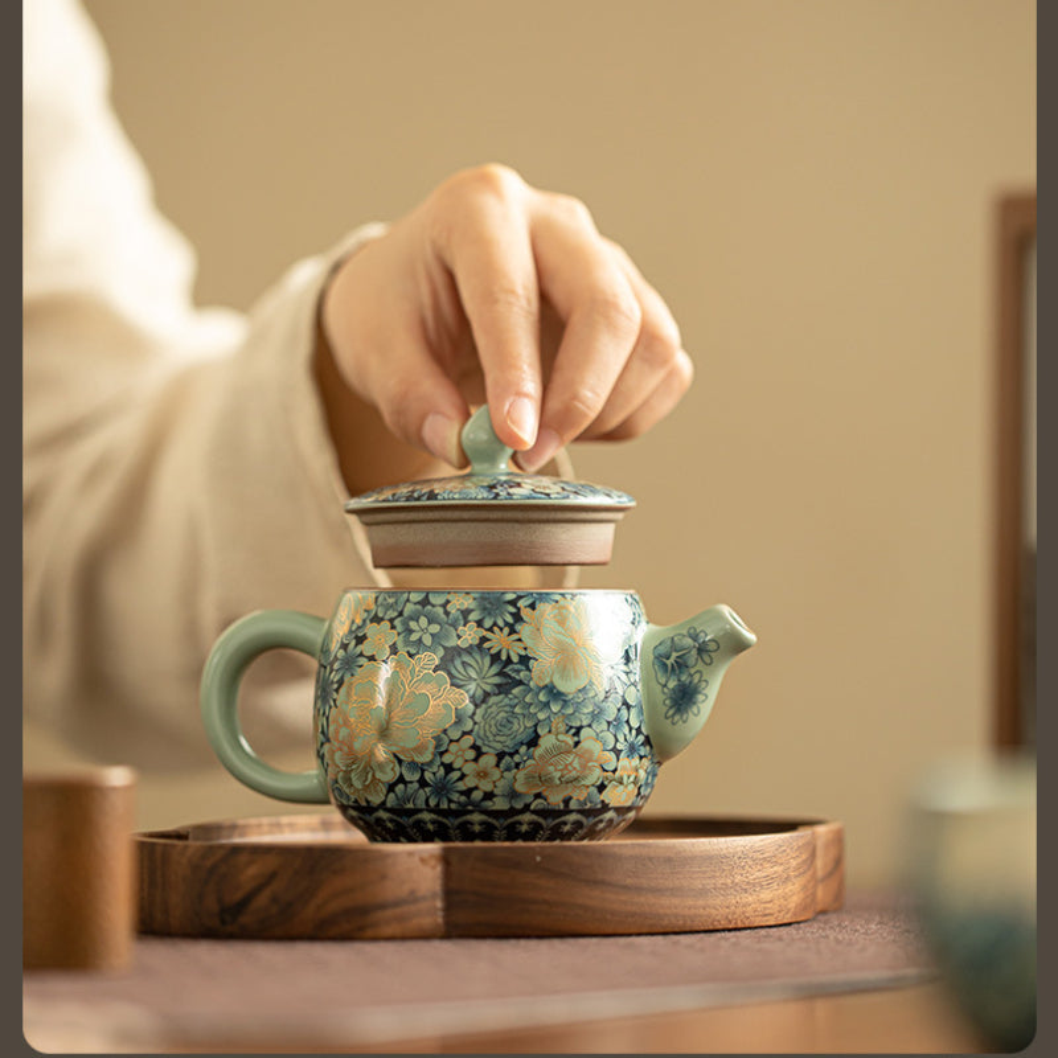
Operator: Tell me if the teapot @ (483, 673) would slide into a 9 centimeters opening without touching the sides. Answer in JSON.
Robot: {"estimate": false}
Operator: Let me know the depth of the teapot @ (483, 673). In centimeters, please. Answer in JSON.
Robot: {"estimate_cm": 64.5}
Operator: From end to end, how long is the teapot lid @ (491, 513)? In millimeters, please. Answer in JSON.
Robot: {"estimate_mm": 78}
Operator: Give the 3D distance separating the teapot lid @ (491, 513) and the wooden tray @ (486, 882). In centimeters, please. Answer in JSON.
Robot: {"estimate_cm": 10.2}
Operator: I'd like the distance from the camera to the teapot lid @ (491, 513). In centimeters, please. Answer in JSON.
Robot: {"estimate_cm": 65.8}
